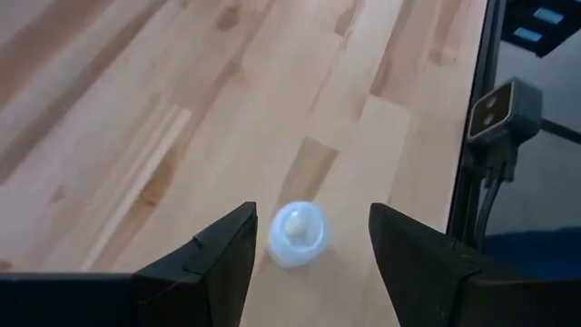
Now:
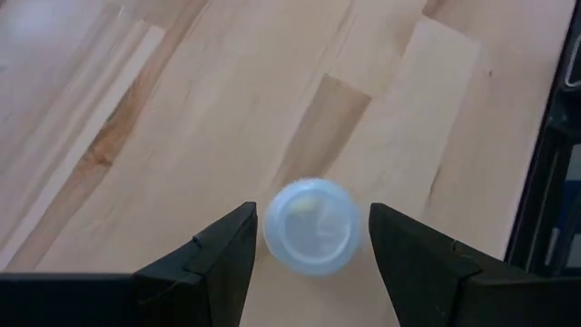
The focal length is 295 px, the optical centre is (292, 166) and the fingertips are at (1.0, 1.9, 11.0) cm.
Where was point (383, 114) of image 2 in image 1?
[347, 163]
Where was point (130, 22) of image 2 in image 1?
[167, 106]
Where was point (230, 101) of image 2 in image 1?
[239, 157]
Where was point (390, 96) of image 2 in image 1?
[352, 150]
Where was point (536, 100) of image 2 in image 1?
[454, 149]
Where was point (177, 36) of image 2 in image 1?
[200, 115]
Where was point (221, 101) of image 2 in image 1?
[233, 157]
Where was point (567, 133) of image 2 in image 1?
[476, 170]
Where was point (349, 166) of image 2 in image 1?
[325, 201]
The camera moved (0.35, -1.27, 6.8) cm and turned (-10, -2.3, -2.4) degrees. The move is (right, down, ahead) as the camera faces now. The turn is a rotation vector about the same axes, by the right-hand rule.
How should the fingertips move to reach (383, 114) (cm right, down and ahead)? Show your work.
In image 1: (347, 163)
Lens distortion: small
With the camera's turn undone = (347, 163) rotated by (10, 2.3, 2.4) degrees = (362, 113)
Parallax in x = 362 − 383 = -21 px
Pixels from centre = 362 − 292 = 70 px
Depth = (focal length × move right − pixels from centre × move ahead) ÷ parallax = (295 × 0.35 − 70 × 6.8) ÷ (-21) = (103.25 − 476) ÷ (-21) = -372.75 ÷ (-21) = 17.8 cm
Right of the camera = (x − centre x) × depth ÷ focal length = (383 − 292) × 17.8 ÷ 295 = 5.5 cm
Down from the camera = (y − centre y) × depth ÷ focal length = (114 − 166) × 17.8 ÷ 295 = -3.1 cm
From the fingertips = (right, down, depth) − fingertips = (5.5, -3.1, 17.8) − (1.0, 1.9, 11.0) = (4.5, -5.0, 6.8) cm
Between the fingers? no
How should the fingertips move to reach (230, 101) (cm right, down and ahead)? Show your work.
In image 1: (239, 157)
Lens distortion: small
With the camera's turn undone = (239, 157) rotated by (10, 2.3, 2.4) degrees = (252, 103)
Parallax in x = 252 − 230 = 22 px
Pixels from centre = 252 − 292 = -40 px
Depth = (focal length × move right − pixels from centre × move ahead) ÷ parallax = (295 × 0.35 − (-40) × 6.8) ÷ 22 = (103.25 − (-272)) ÷ 22 = 375.25 ÷ 22 = 17.1 cm
Right of the camera = (x − centre x) × depth ÷ focal length = (230 − 292) × 17.1 ÷ 295 = -3.6 cm
Down from the camera = (y − centre y) × depth ÷ focal length = (101 − 166) × 17.1 ÷ 295 = -3.8 cm
From the fingertips = (right, down, depth) − fingertips = (-3.6, -3.8, 17.1) − (1.0, 1.9, 11.0) = (-4.6, -5.7, 6.1) cm
Between the fingers? no
